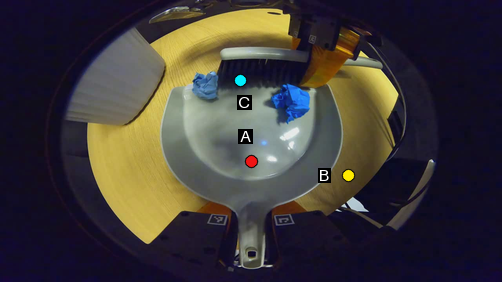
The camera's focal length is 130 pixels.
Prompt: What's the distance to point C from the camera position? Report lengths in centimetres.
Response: 15.5

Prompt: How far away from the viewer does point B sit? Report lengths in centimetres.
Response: 16.8

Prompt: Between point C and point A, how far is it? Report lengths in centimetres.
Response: 12.7

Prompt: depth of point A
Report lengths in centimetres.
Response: 15.5

